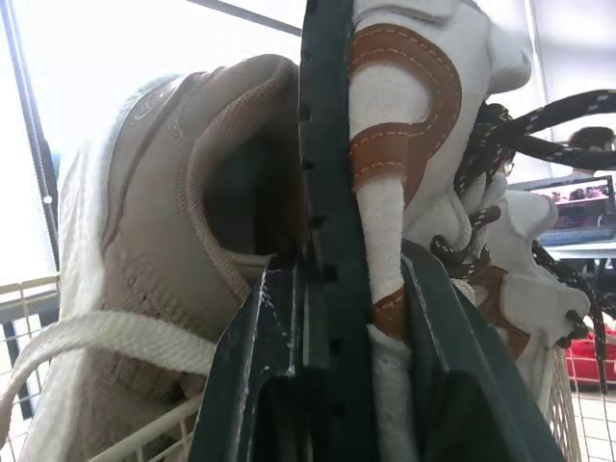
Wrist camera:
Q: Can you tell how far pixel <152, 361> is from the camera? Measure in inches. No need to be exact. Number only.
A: 3
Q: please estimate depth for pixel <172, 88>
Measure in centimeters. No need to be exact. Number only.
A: 10
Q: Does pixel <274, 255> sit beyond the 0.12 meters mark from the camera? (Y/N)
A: N
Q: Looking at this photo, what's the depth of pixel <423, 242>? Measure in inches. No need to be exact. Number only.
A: 4
